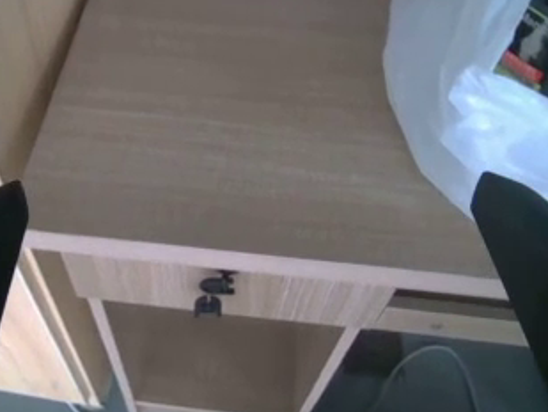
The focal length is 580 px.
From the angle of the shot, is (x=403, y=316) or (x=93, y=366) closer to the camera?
(x=403, y=316)

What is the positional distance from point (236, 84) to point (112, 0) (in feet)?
0.546

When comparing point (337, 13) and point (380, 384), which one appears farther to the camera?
point (380, 384)

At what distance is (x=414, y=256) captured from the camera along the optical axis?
17.34 inches

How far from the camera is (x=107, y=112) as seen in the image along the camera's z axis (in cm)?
48.4

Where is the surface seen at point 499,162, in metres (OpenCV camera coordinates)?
(0.142, -0.027, 0.394)

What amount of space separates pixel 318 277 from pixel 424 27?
206 millimetres

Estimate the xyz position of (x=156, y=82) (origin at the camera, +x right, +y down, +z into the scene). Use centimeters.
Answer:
(-10.4, -11.0, 51.2)

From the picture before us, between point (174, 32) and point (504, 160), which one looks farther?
point (174, 32)

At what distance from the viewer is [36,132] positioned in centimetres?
50.5

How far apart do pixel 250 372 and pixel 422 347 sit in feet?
1.231

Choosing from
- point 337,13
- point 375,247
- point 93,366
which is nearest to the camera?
point 375,247

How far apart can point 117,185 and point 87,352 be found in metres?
0.459

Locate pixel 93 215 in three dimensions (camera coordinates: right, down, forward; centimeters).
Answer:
(-13.5, 0.7, 42.3)

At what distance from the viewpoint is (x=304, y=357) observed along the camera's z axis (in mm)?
869

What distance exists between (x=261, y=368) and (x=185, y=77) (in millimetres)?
588

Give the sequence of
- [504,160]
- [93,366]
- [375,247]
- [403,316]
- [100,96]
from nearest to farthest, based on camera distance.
1. [504,160]
2. [375,247]
3. [100,96]
4. [403,316]
5. [93,366]

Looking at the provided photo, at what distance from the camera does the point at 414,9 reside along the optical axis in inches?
20.01

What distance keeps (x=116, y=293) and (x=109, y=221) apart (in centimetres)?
11.8

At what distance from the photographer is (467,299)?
1.693ft

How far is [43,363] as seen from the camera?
78.5cm

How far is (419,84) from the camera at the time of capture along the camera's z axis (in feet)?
1.416

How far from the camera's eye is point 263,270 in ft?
1.421
